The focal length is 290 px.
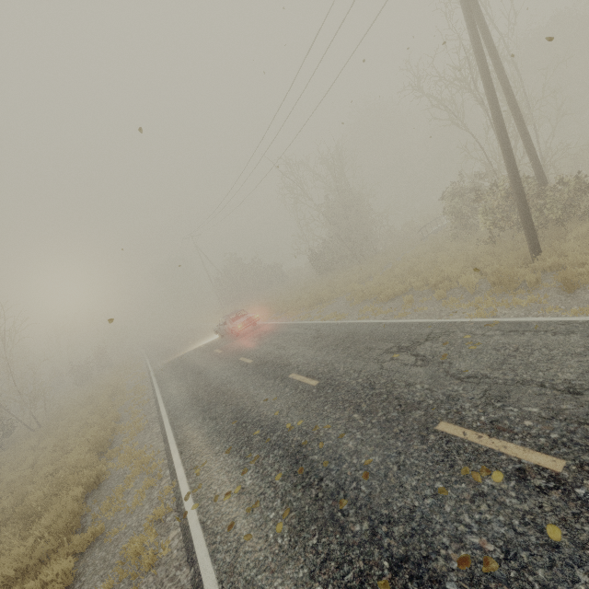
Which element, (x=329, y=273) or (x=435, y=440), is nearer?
(x=435, y=440)

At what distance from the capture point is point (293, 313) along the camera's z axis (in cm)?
1864

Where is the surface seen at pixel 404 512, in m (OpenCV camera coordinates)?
(1.30, 2.57, 3.48)

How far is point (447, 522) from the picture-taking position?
3.17 m

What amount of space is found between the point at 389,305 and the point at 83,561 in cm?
1108

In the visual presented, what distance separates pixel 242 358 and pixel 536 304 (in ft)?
34.2

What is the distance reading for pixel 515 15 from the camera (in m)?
14.6

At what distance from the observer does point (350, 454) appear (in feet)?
15.6

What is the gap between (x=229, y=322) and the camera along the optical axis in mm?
18438

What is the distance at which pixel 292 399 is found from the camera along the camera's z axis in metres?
7.36

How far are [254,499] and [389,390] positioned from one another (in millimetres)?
3114

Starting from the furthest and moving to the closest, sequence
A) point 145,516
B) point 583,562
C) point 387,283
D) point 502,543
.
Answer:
1. point 387,283
2. point 145,516
3. point 502,543
4. point 583,562

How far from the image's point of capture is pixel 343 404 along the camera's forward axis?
6.14 metres

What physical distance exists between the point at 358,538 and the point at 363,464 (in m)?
1.06

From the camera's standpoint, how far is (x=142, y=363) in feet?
96.6

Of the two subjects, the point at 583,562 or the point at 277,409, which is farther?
the point at 277,409

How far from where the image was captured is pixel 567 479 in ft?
9.93

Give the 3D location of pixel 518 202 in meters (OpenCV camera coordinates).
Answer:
(6.96, -2.84, 9.15)

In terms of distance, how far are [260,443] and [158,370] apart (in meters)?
16.7

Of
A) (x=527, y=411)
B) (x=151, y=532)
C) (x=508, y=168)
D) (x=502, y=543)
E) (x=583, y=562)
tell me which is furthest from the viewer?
(x=508, y=168)

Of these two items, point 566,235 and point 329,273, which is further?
point 329,273

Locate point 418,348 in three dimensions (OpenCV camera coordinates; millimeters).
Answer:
(2959, 1287, 7039)
